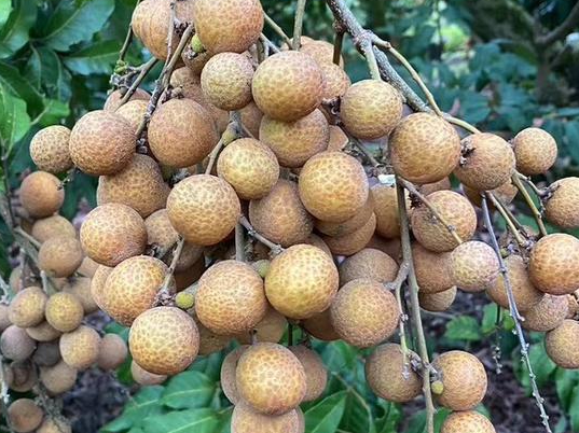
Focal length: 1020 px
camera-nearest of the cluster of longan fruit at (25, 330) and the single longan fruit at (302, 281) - The single longan fruit.
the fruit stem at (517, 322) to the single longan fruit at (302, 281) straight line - 3 inches.
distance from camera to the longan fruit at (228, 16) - 13 inches.
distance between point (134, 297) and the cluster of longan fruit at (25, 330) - 8 inches.
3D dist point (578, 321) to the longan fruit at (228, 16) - 7 inches.
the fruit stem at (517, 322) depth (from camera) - 14 inches.
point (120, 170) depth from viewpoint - 14 inches.
